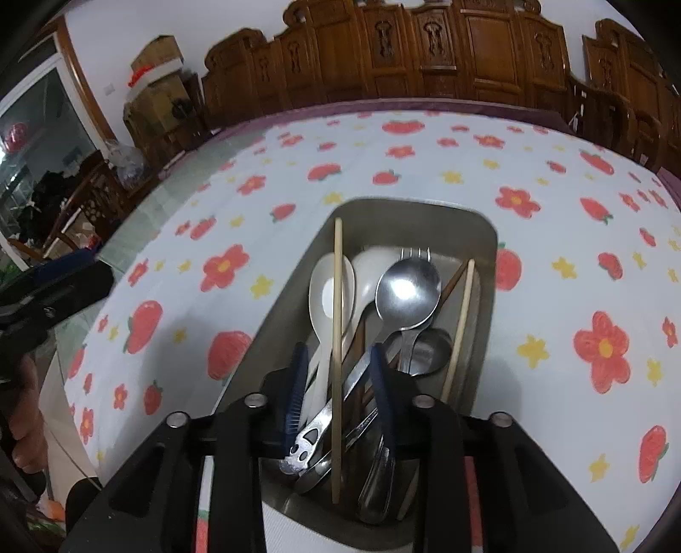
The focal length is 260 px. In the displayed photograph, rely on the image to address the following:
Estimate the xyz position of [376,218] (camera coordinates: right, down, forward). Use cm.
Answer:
(3.0, -5.5, 20.8)

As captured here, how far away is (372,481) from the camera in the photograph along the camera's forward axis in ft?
0.408

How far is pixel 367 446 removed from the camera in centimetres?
13.9

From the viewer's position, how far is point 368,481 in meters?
0.125

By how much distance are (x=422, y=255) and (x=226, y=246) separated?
231mm

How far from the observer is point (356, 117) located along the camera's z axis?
1.619 ft

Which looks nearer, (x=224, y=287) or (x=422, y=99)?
(x=224, y=287)

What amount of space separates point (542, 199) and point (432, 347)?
234mm

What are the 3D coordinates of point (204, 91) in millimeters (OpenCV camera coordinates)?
(-932, -1356, 1264)

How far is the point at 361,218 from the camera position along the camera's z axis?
209 millimetres

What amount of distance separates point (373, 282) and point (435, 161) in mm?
235

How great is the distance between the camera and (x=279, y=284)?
0.240 meters

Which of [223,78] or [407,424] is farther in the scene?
[223,78]

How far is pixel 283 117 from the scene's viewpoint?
1.096 m

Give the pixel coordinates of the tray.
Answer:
(490, 272)

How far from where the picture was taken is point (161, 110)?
1.142 meters

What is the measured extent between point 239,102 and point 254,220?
1.494m

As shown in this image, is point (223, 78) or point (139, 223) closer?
point (139, 223)
